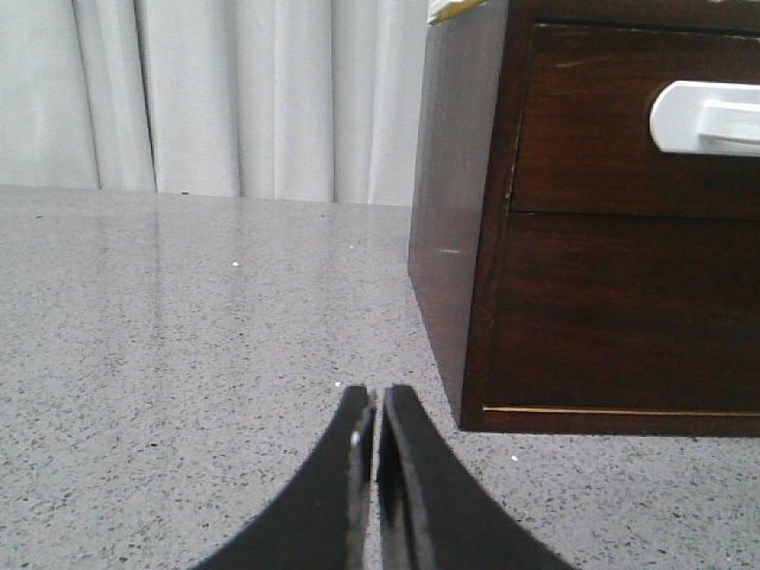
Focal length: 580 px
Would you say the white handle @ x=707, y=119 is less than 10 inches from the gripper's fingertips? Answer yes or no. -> Yes.
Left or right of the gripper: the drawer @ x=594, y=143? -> Right.
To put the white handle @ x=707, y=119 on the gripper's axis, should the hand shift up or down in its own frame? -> Up.
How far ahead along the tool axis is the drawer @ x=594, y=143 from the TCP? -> 160 millimetres.
